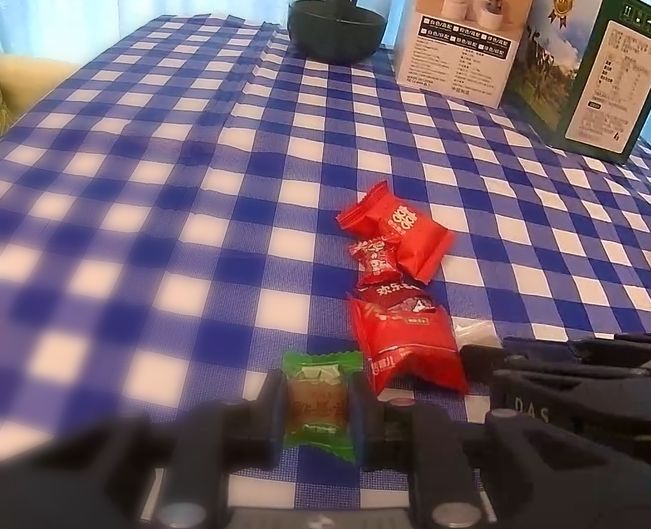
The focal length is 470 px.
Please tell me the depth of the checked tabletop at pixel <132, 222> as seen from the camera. 281 mm
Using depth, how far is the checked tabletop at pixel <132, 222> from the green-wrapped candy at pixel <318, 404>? 199 mm
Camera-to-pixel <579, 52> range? 412 mm
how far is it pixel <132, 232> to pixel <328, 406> 193 mm
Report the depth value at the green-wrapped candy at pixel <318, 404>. 139 mm
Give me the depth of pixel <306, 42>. 531 mm
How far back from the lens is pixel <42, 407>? 183 mm
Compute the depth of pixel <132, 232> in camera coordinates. 275 mm
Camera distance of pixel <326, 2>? 520 mm
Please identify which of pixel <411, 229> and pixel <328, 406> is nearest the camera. pixel <328, 406>
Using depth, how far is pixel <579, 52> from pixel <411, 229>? 324 mm
